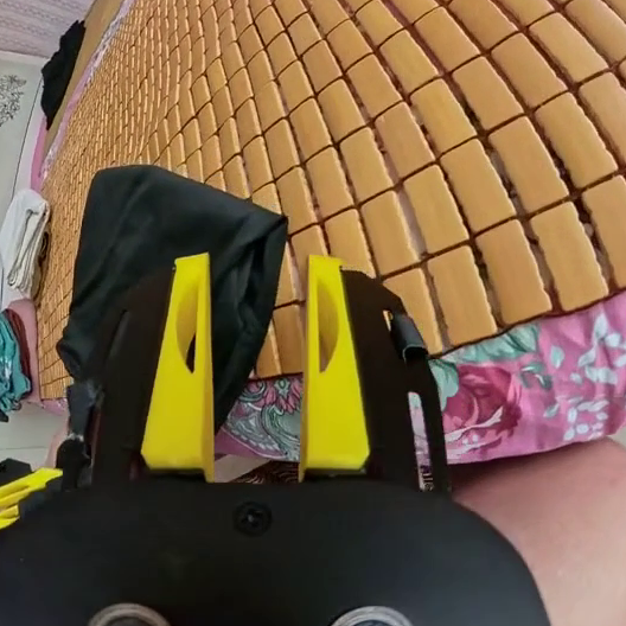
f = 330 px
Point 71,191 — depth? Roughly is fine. 26 inches
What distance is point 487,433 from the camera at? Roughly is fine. 6 inches
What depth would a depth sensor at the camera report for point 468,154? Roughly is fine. 6 inches
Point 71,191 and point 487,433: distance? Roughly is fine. 36 inches
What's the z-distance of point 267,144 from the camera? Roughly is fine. 9 inches
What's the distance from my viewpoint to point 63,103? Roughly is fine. 41 inches
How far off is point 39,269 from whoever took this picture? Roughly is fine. 33 inches
